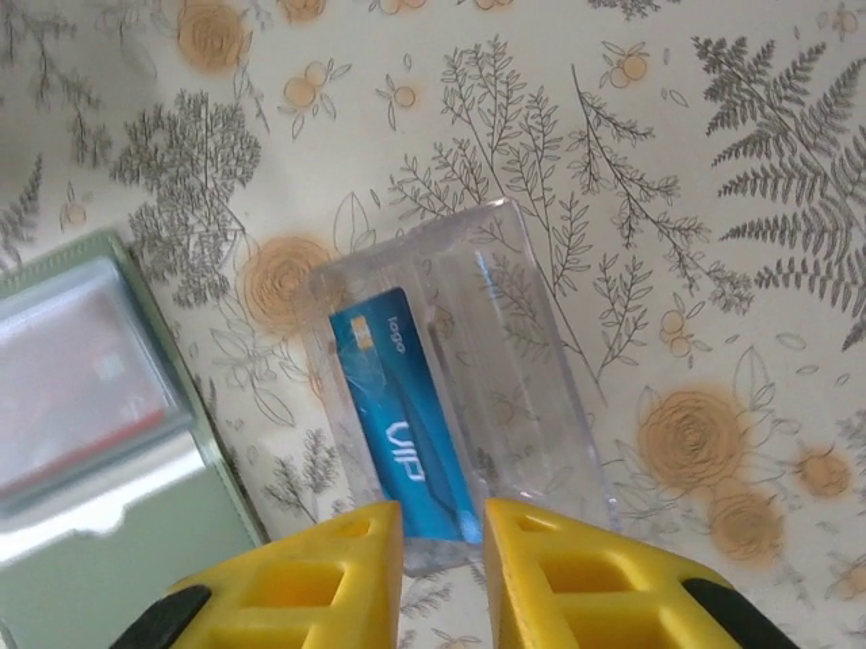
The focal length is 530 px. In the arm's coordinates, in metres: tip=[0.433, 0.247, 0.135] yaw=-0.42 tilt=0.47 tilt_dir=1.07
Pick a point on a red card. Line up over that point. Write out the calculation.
Red card: pixel (68, 392)
Spot straight below the gripper: (430, 441)
Error right in the picture: about -0.135 m
Error up in the picture: about 0.014 m
Picture right, in the arm's axes = (cos(yaw), sin(yaw)) = (cos(-0.42), sin(-0.42)) = (0.913, -0.408)
Picture up, in the arm's axes = (-sin(yaw), cos(yaw)) = (0.408, 0.913)
Move = error right * picture right + error up * picture up = -0.135 * (0.913, -0.408) + 0.014 * (0.408, 0.913) = (-0.118, 0.068) m
Goal = tip + move = (0.433, 0.247) + (-0.118, 0.068) = (0.315, 0.315) m
Distance to move = sqrt((-0.118)^2 + 0.068^2) = 0.136 m
Lined up already (within 0.02 m)? 0.136 >= 0.02, so no
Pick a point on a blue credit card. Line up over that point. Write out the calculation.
Blue credit card: pixel (399, 406)
Spot straight below the gripper: (430, 441)
Error right in the picture: about -0.009 m
Error up in the picture: about 0.011 m
Picture right, in the arm's axes = (cos(yaw), sin(yaw)) = (cos(-0.42), sin(-0.42)) = (0.913, -0.408)
Picture up, in the arm's axes = (-sin(yaw), cos(yaw)) = (0.408, 0.913)
Move = error right * picture right + error up * picture up = -0.009 * (0.913, -0.408) + 0.011 * (0.408, 0.913) = (-0.004, 0.014) m
Goal = tip + move = (0.433, 0.247) + (-0.004, 0.014) = (0.429, 0.261) m
Distance to move = sqrt((-0.004)^2 + 0.014^2) = 0.015 m
Lined up already (within 0.02 m)? 0.015 < 0.02, so yes
